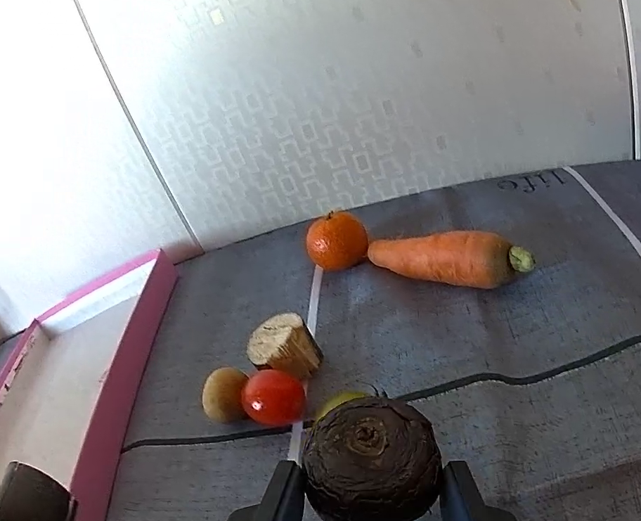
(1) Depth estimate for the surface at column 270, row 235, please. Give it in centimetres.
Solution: 36.5 cm or so.
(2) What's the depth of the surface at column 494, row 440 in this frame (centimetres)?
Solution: 13.8 cm.
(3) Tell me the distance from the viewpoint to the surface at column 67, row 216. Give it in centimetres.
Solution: Close to 38.3 cm.
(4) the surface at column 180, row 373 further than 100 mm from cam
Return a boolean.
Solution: True
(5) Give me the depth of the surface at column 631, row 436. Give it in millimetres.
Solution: 115 mm, roughly.
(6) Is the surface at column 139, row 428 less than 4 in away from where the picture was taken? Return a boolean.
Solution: False
